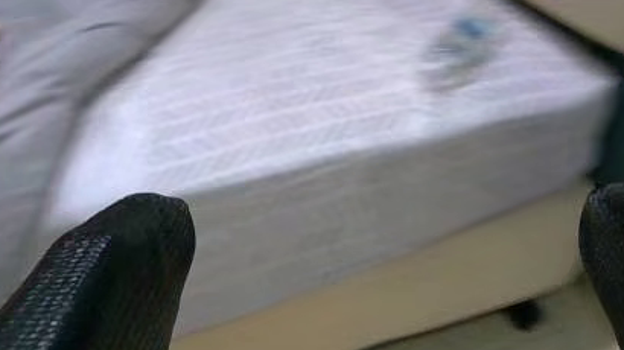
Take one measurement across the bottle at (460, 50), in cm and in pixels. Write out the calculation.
True size: about 6.8 cm
Opposite edges: (444, 33), (479, 69)
Size in the image = sqrt((479 - 444)^2 + (69 - 33)^2) = 50 px
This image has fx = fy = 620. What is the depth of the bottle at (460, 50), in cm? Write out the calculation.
Depth = focal length * true size / size in the image = 620 * 6.8 / 50 = 84.3 cm
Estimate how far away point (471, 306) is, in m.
0.931
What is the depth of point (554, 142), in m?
0.815
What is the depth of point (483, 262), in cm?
88.2
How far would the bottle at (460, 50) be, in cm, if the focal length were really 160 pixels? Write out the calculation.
Depth = focal length * true size / size in the image = 160 * 6.8 / 50 = 21.8 cm
